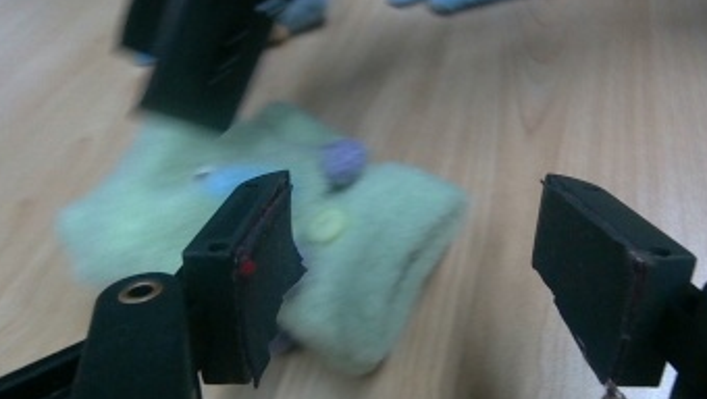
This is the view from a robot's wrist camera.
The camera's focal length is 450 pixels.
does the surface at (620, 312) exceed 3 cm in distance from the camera yes
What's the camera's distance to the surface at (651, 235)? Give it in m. 0.070 m
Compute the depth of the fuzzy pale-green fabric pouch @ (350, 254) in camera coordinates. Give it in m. 0.138 m
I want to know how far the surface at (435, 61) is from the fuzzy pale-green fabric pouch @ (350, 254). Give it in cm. 12.7 cm
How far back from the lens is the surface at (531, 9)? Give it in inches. 9.1 in
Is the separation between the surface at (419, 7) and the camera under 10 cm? no
